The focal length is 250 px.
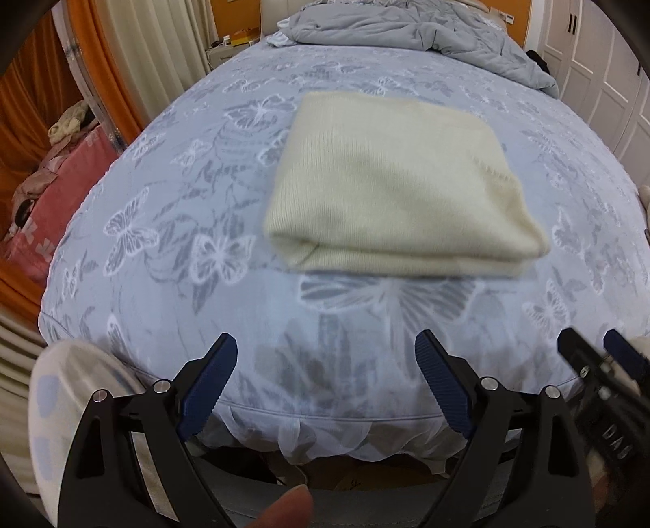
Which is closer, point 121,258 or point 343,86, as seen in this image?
point 121,258

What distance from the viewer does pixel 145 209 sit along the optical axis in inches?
10.53

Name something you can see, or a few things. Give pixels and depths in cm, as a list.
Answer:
- butterfly-print bed sheet (170, 211): 25.9 cm
- cream knitted garment (398, 182): 16.4 cm

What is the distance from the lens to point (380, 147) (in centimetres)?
16.8

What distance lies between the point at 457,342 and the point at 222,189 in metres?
0.29

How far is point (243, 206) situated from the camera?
0.25 m

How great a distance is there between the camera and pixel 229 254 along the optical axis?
22.4 cm

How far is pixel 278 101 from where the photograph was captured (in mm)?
393

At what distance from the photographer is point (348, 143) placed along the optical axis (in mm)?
169

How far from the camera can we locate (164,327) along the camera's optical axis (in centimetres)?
19.0

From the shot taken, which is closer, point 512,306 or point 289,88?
point 512,306

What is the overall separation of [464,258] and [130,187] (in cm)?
45.7

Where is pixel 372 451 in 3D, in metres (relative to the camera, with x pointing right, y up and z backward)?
(0.044, -0.169, -0.181)

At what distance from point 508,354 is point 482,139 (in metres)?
0.22

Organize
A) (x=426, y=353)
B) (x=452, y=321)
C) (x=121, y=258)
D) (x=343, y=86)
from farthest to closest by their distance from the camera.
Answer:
1. (x=343, y=86)
2. (x=121, y=258)
3. (x=452, y=321)
4. (x=426, y=353)

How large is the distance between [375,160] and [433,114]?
0.15 metres

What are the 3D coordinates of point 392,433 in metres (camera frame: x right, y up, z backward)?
(0.054, -0.134, -0.164)

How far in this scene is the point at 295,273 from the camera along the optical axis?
8.29 inches
